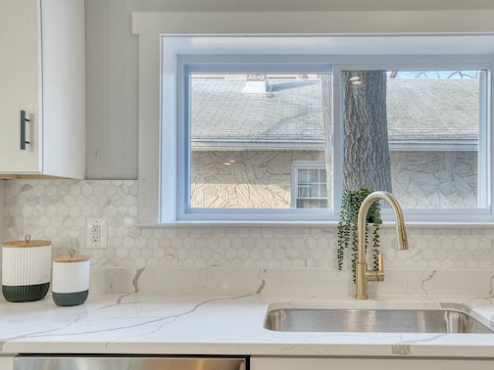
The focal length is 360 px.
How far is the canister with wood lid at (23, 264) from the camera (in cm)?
127.8
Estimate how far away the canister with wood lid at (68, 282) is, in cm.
123.0
